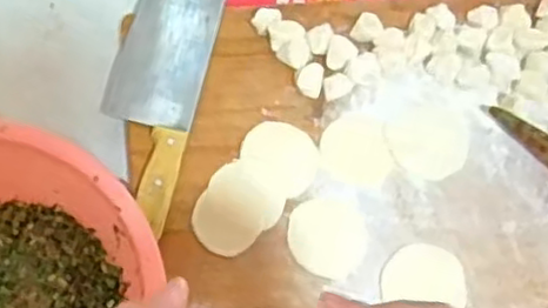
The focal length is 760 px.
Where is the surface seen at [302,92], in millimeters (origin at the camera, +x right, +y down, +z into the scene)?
(25, -56, 712)

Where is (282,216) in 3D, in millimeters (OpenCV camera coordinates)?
(7, 55, 665)

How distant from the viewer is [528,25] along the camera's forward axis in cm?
76.2

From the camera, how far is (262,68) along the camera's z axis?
0.720 metres

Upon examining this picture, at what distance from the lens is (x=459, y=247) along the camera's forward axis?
0.681 meters

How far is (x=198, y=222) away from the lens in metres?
0.647

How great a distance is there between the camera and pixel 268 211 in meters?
0.664

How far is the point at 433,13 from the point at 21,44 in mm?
395

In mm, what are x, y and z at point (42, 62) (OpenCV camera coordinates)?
(-225, -89, 730)

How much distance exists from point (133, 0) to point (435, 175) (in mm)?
339

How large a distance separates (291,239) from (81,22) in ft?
0.990

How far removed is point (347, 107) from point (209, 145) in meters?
0.132

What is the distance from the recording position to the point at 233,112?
0.701 m

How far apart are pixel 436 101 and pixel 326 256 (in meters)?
0.187

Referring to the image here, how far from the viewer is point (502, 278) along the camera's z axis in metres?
0.672

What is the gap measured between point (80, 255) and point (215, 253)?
0.114 m

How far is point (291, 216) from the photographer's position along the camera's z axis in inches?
26.21

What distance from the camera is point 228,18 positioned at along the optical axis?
0.734m
